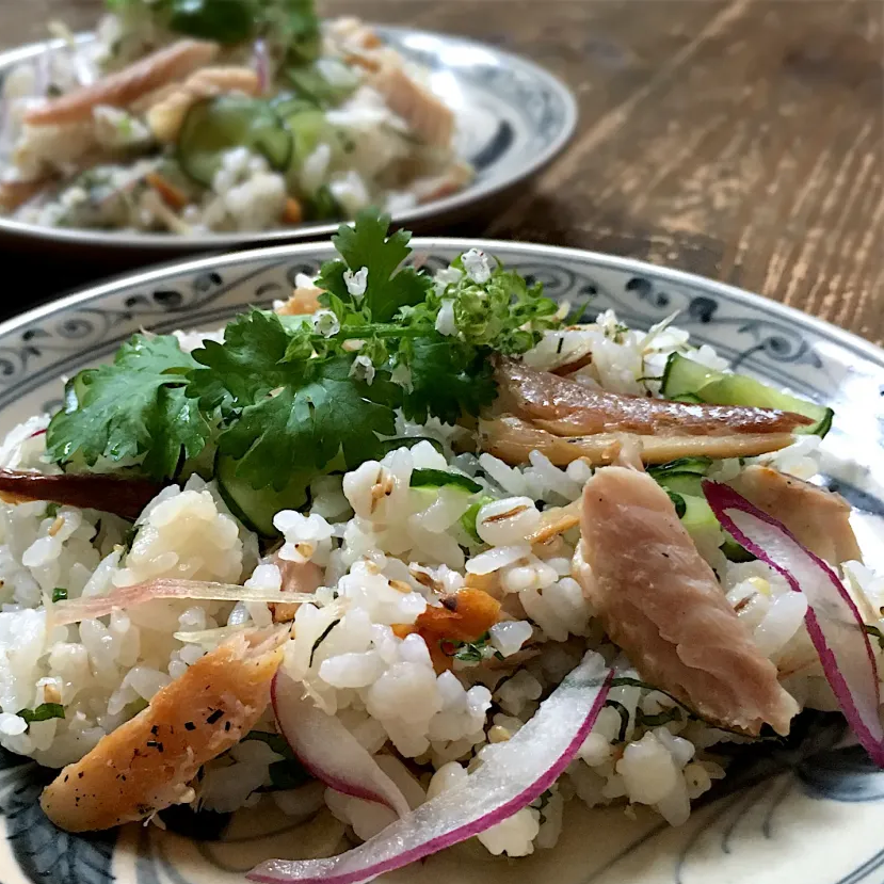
greater longest dimension the fish fillet piece near column 625, row 410 vs the cucumber slice with green skin near column 737, row 392: the fish fillet piece
viewer distance to the fish fillet piece near column 625, row 410: 284 mm
length (the cilantro sprig near column 310, row 372): 92 mm
direct distance the cilantro sprig near column 310, row 372–the cucumber slice with green skin near column 737, row 392: 81 mm
